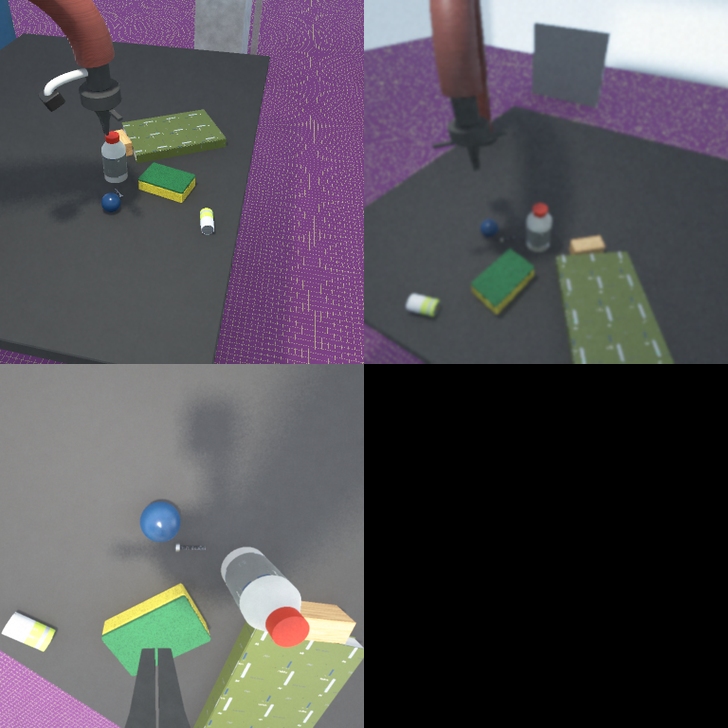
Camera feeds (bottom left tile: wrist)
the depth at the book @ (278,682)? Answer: 36.9 centimeters.
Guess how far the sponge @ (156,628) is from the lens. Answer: 30.3 centimeters.
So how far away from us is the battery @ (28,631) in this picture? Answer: 29.4 centimeters.
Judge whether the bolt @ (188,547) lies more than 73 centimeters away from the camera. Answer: No.
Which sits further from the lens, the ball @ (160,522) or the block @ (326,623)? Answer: The block.
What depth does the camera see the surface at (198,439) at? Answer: 26.3 centimeters.
